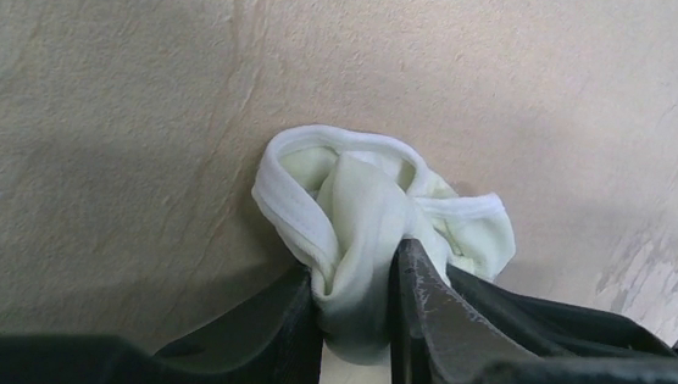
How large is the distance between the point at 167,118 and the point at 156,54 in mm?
14

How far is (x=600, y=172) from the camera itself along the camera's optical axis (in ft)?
0.840

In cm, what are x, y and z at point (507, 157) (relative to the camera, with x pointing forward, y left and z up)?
(20.0, -6.7, 1.3)

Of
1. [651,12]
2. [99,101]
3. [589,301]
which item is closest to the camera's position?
[99,101]

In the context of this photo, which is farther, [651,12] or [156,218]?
[651,12]

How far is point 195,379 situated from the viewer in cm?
4.9

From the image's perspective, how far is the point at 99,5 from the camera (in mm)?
101

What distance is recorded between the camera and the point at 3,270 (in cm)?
10.9

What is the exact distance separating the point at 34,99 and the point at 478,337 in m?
0.089

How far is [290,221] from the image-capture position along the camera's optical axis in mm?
131

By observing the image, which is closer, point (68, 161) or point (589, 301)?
point (68, 161)

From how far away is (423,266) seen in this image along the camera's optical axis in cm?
12.5

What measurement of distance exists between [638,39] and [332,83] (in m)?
0.179

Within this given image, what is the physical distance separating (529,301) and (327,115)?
0.322 feet

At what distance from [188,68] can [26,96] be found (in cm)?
3.0

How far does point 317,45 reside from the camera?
13.2 centimetres

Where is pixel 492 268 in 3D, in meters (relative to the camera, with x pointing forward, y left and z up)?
(0.182, -0.054, -0.027)

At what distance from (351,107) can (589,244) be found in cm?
19.5

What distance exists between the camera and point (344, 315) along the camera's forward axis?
13.0 cm

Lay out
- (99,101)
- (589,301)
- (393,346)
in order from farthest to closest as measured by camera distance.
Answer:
(589,301) > (393,346) > (99,101)

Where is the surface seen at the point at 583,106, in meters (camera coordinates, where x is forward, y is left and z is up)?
(0.223, -0.110, 0.038)

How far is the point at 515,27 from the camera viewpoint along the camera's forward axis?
176mm

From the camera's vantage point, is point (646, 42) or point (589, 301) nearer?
point (646, 42)
